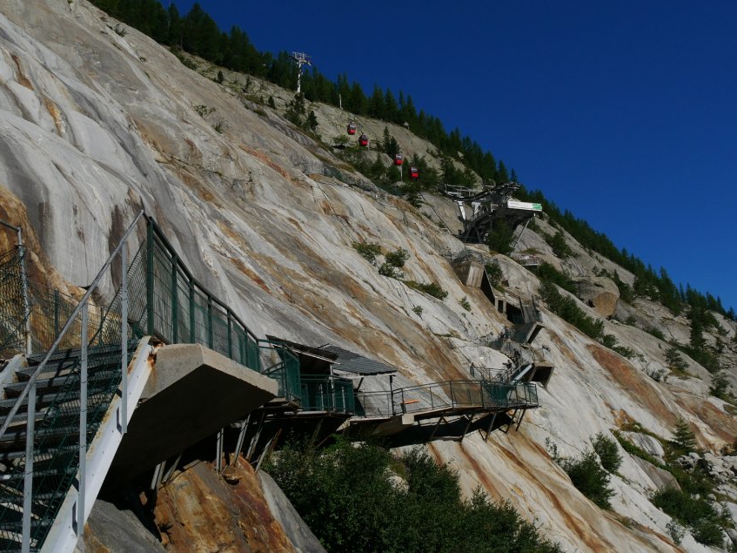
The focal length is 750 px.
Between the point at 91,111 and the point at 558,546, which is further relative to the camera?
the point at 91,111

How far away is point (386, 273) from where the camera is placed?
41306 mm

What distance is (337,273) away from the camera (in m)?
35.4

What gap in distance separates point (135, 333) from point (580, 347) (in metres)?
46.0

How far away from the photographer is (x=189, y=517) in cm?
1176

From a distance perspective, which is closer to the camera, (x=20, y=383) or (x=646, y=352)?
(x=20, y=383)

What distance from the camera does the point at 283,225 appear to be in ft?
125

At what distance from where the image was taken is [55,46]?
41383 mm

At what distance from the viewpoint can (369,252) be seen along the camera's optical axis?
42.2 meters

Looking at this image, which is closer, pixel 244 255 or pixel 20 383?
pixel 20 383

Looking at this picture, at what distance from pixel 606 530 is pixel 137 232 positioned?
1942 centimetres

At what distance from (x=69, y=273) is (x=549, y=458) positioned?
71.3 ft

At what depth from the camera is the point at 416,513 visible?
17.6 meters

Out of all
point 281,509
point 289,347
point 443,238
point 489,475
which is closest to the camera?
point 281,509

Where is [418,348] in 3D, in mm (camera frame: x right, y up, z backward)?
(2179, -3117, -32172)

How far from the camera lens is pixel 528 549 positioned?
20.2m

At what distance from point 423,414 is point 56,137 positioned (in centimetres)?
1394

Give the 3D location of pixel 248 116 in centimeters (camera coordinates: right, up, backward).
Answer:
(-1011, 1348, -6283)

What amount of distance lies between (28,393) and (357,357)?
1623 centimetres

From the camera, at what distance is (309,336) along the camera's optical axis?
25.6 m

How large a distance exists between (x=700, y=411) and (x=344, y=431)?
4176 centimetres

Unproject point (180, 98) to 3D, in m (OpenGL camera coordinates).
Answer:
(-12.39, 11.70, -49.25)

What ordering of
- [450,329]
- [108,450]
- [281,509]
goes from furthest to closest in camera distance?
[450,329]
[281,509]
[108,450]
